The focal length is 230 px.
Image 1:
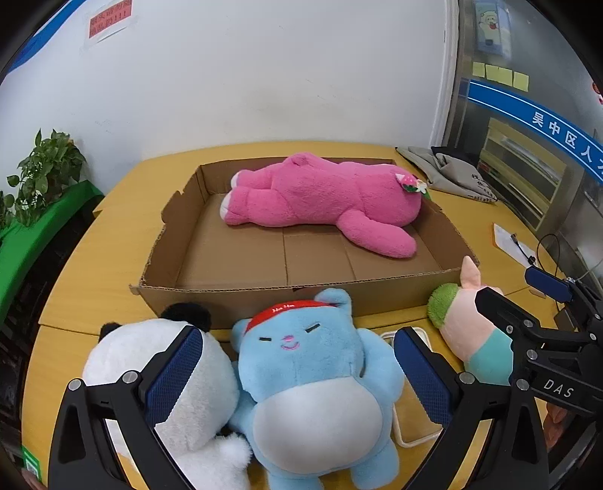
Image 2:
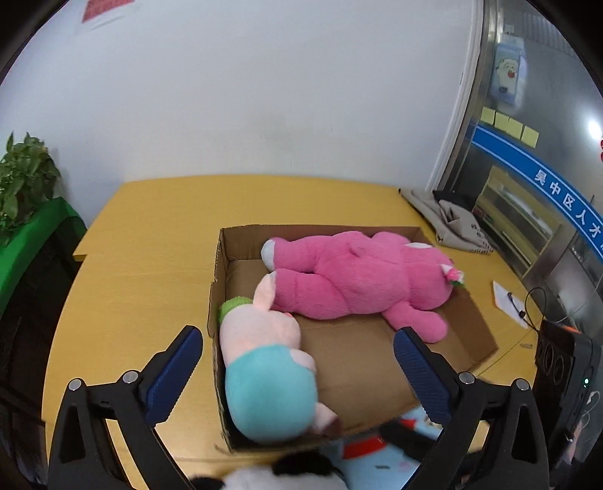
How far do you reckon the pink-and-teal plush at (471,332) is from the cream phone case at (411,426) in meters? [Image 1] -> 0.128
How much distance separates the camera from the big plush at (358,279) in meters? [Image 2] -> 0.339
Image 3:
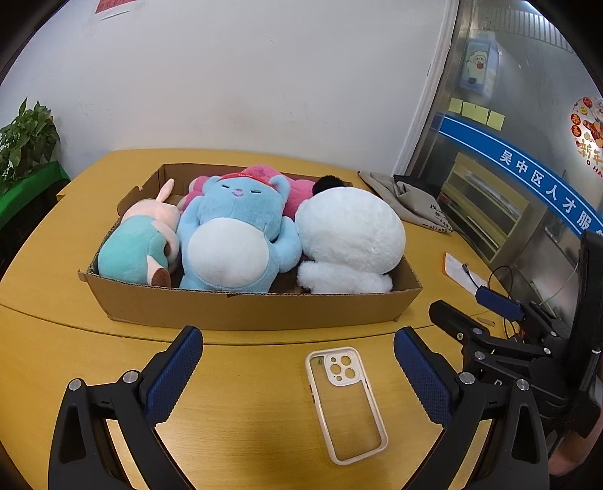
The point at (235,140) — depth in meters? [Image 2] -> 0.658
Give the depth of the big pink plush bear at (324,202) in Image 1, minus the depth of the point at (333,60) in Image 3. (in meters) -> -0.258
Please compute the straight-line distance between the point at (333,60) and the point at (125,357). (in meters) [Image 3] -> 1.022
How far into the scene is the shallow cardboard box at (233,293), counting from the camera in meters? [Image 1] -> 0.225
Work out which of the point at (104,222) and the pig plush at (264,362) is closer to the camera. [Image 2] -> pig plush at (264,362)
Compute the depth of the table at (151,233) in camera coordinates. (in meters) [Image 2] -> 0.484
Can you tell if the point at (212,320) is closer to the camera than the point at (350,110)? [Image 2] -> Yes.
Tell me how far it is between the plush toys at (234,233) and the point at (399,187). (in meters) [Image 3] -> 0.771
